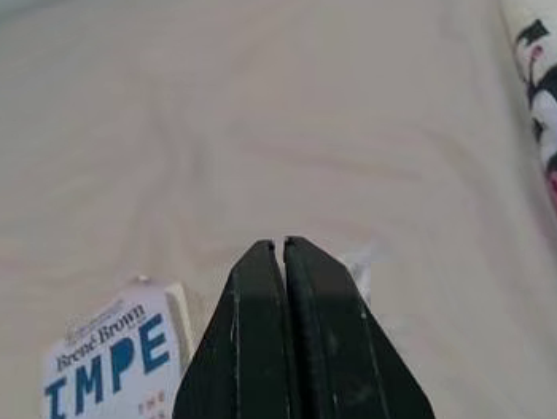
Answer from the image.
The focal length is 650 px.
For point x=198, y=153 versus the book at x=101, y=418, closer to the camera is the book at x=101, y=418.
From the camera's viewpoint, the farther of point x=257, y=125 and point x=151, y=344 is point x=257, y=125.
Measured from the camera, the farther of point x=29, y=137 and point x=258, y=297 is point x=29, y=137.
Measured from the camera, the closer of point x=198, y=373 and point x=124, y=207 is point x=198, y=373.
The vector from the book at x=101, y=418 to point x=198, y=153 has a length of 27.1 centimeters.
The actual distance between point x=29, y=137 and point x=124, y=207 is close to 24.7 centimeters.
